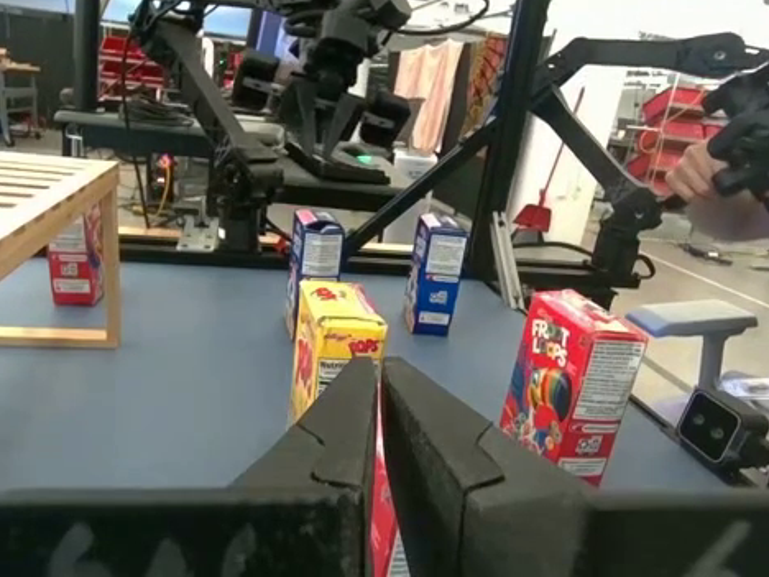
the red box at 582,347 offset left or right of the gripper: Right 15.2 centimetres.
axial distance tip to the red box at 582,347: 21.2 centimetres.
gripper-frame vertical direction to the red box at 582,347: Down.
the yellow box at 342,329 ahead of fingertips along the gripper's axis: 18.1 centimetres.
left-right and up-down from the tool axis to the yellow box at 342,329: Left 0.3 centimetres and down 7.1 centimetres.
